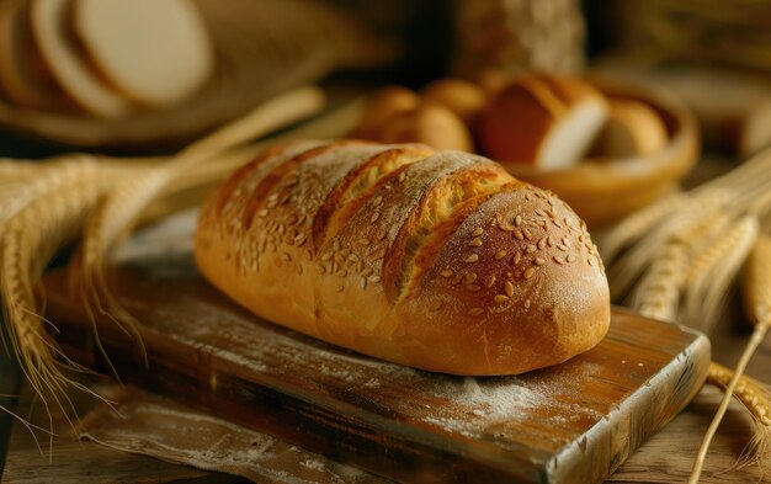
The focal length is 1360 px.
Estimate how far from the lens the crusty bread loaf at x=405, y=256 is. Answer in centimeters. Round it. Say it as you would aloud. sixty-eight centimetres
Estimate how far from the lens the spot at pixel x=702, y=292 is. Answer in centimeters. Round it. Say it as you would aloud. eighty-three centimetres
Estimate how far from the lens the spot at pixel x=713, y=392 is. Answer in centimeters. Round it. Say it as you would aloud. seventy-two centimetres
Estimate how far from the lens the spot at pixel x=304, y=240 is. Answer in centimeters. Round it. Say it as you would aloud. seventy-one centimetres
